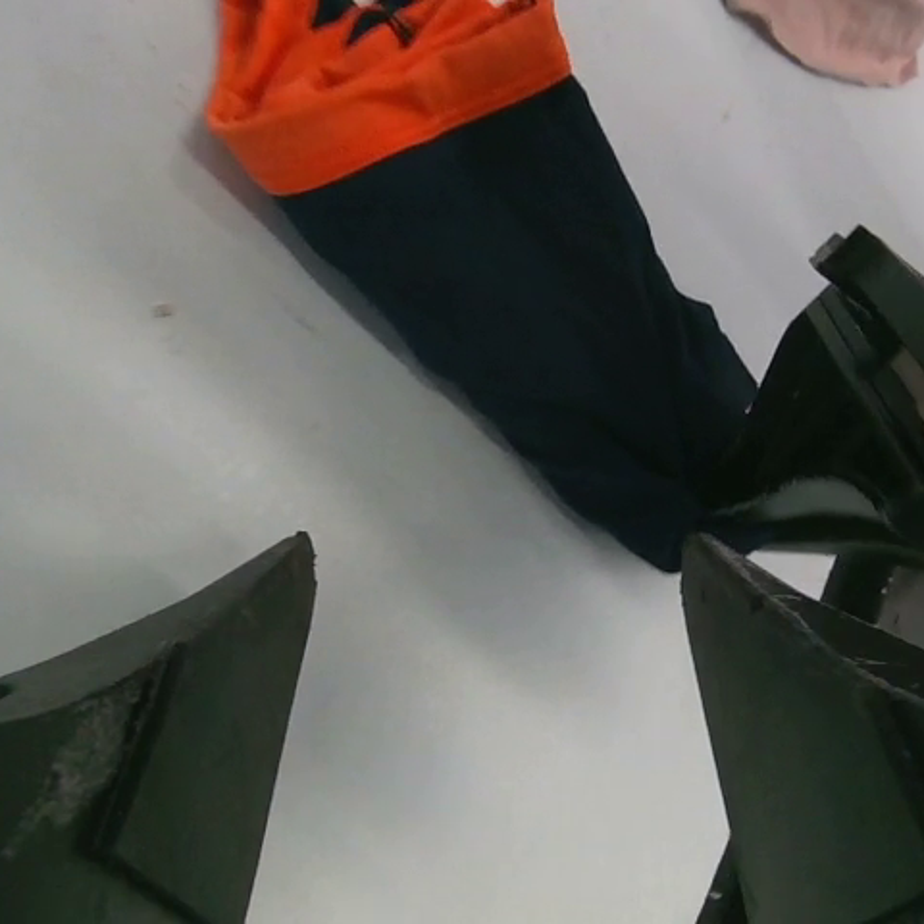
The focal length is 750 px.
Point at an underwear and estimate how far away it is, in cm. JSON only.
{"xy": [526, 308], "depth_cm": 21.0}
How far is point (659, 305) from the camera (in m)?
0.235
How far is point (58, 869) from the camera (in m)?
0.067
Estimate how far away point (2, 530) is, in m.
0.157
